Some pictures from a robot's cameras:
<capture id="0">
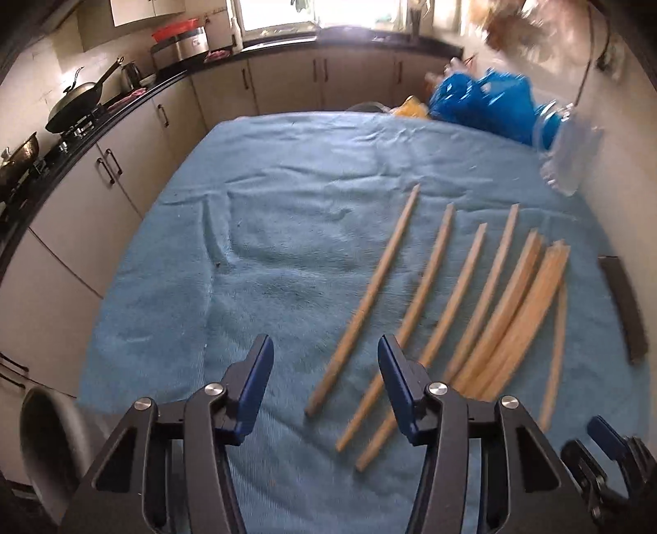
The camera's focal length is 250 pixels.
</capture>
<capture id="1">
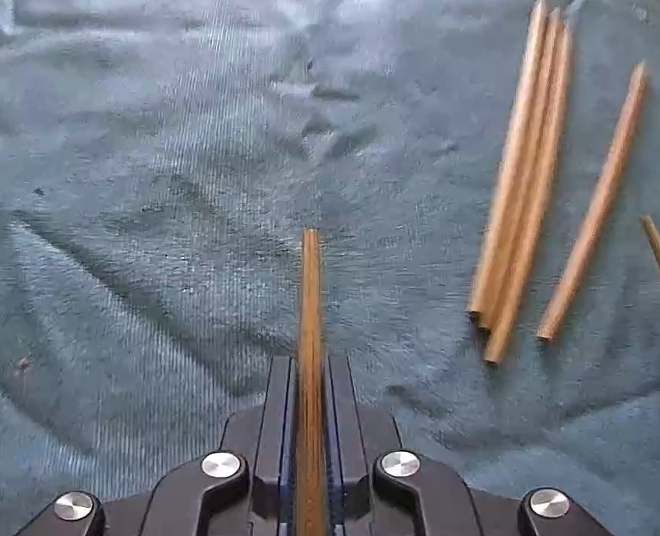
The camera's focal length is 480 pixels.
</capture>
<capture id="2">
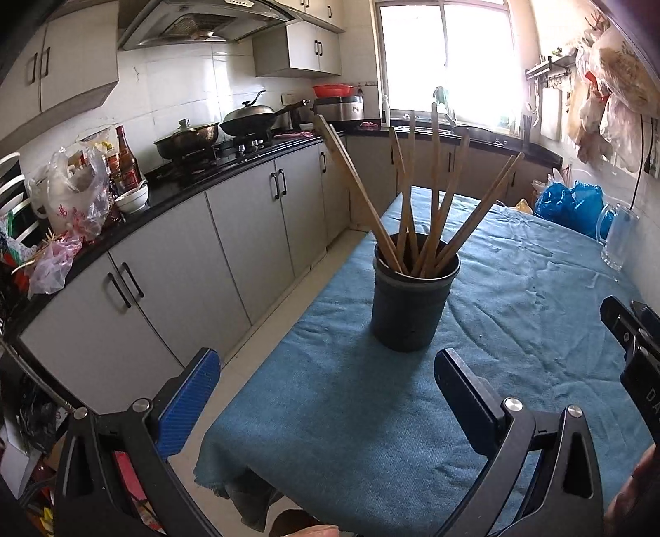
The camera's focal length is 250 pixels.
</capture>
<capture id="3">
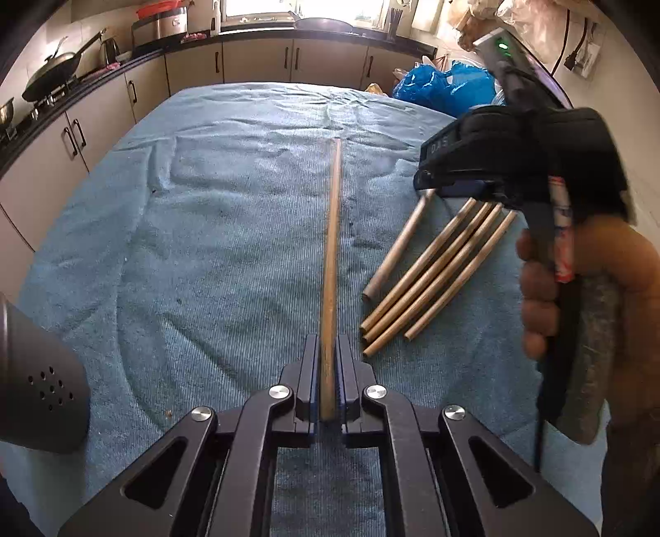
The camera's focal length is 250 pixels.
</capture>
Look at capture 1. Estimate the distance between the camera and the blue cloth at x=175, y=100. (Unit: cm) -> 17.9 cm
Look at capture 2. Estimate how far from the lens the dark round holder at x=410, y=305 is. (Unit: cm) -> 21.1 cm
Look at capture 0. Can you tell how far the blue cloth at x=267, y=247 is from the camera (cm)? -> 21.4 cm
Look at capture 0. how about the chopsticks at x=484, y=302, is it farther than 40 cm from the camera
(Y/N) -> N
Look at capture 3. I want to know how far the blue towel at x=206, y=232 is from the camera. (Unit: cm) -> 15.8 cm
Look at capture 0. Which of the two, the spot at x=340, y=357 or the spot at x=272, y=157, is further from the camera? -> the spot at x=272, y=157
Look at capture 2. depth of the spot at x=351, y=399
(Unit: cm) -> 21.3 cm
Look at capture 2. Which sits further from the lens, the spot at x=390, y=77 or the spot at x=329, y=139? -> the spot at x=390, y=77
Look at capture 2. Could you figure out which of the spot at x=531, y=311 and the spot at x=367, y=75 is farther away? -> the spot at x=367, y=75
